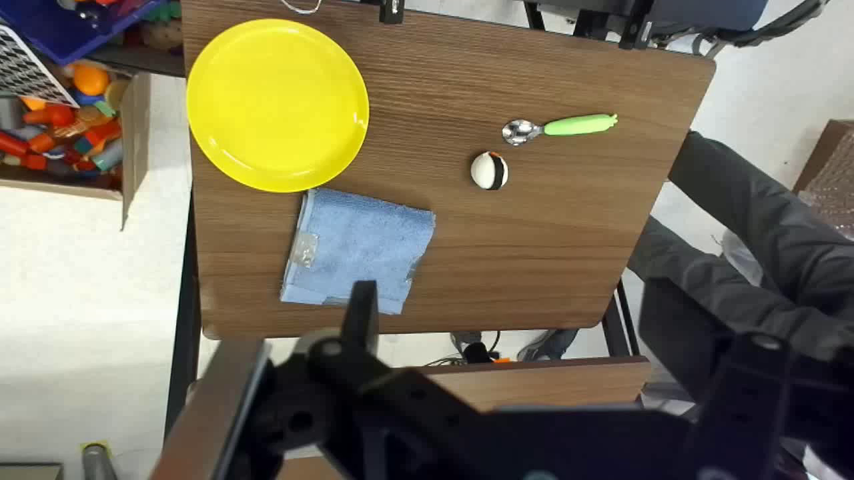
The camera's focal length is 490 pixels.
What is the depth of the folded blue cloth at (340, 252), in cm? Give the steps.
Physical size: about 15.9 cm
Opposite edges: (293, 242), (415, 270)
Size in the image = sqrt((415 - 293)^2 + (270 - 242)^2) = 125 px
Depth = focal length * physical size / size in the image = 490 * 15.9 / 125 = 62.3 cm
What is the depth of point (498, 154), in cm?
60.3
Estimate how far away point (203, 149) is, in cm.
50.0
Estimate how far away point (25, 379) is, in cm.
143.7
